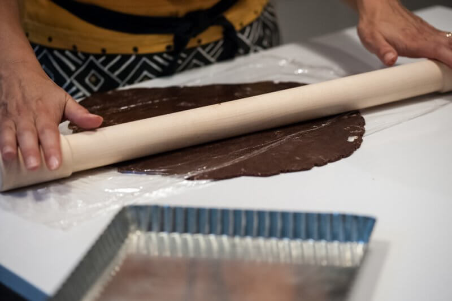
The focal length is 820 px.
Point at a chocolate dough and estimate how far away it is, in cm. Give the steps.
Location: (234, 149)
Edges: (69, 127), (356, 147)
Size in the image = √((356 - 69)² + (147 - 127)²) = 288 px
Real size ≈ 38.0 cm
Depth = focal length · real size / size in the image = 820 · 38.0 / 288 = 108.2 cm
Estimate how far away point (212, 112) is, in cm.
106.9
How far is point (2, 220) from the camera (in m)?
0.94
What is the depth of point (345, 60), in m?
1.34
